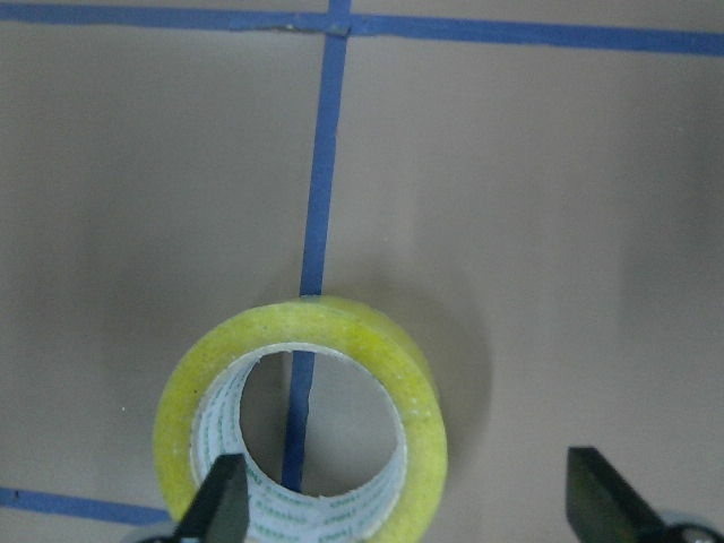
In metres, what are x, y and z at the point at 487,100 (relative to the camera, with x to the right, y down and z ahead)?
(0.054, -0.076, 0.230)

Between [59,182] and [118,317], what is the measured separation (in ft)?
0.232

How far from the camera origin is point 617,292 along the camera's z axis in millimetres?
227

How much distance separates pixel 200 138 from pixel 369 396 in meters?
0.142

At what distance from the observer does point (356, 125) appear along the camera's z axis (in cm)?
23.6

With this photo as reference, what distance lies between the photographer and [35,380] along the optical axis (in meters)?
0.255

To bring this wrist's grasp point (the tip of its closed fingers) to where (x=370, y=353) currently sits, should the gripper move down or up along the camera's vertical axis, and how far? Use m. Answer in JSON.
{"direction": "up", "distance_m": 0.029}

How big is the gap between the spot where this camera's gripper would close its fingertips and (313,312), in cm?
6.1

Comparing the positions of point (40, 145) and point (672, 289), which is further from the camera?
point (40, 145)

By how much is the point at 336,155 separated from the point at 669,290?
156 mm

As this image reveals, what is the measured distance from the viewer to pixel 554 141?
0.747 ft

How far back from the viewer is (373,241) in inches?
9.31

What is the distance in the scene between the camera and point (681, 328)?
0.224m

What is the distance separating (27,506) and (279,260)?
0.176m

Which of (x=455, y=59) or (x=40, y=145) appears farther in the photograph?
(x=40, y=145)

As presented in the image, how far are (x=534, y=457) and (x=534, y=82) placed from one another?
0.540ft

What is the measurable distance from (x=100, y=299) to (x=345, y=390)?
0.125m

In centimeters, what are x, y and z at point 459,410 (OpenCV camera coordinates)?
(4.3, 6.1, 23.4)

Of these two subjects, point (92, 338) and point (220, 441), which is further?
point (92, 338)

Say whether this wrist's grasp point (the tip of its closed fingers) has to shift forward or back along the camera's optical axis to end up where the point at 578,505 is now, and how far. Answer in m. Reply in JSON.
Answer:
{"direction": "back", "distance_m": 0.023}

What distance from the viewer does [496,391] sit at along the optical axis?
23.3cm

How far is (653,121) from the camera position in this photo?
0.733ft

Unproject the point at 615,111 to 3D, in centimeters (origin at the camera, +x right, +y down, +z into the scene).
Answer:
(10.8, -7.0, 22.5)

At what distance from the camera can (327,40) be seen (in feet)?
0.777

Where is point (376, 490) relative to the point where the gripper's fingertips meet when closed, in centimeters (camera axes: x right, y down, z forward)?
(-0.7, 3.2, 5.8)
